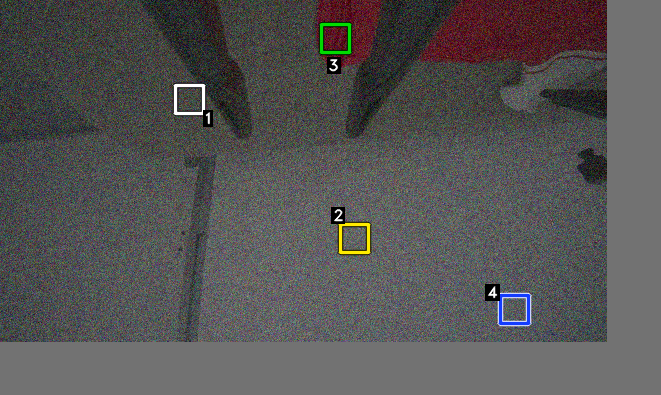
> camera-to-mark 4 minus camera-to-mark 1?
10.1 cm
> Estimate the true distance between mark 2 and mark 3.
39.0 cm
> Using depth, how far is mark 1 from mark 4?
65.5 cm
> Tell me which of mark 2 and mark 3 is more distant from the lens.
mark 2
